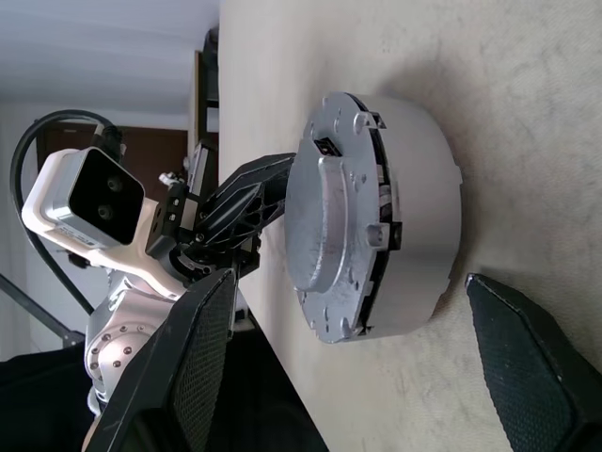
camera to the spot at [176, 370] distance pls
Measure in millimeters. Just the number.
64

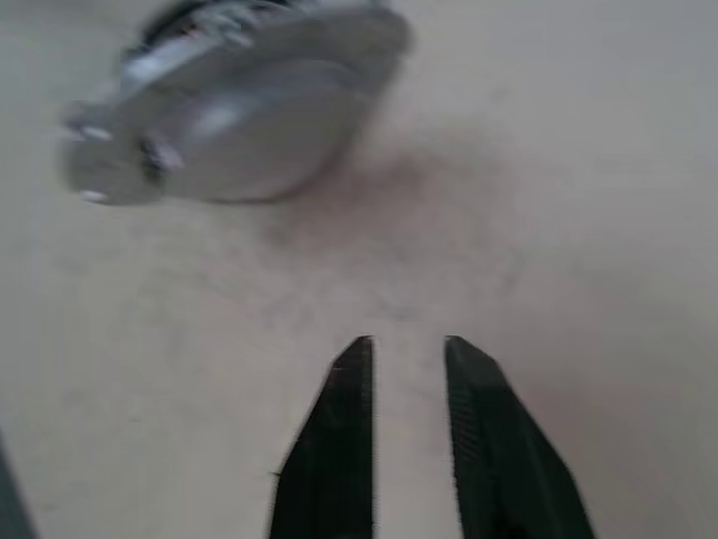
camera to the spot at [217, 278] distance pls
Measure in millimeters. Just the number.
194

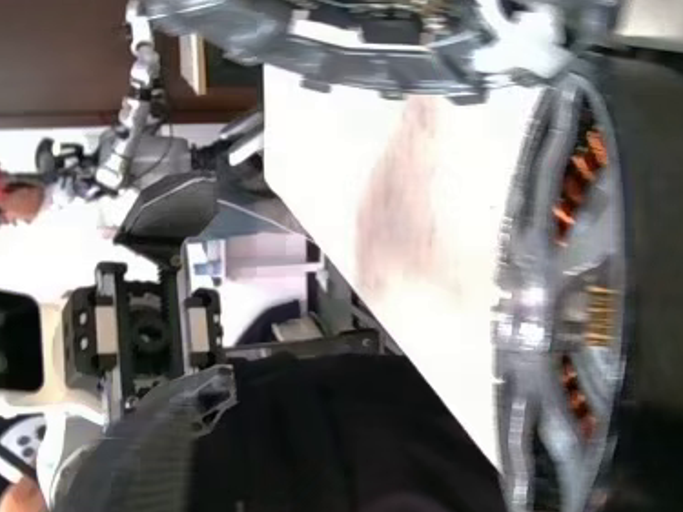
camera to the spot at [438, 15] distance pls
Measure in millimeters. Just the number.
133

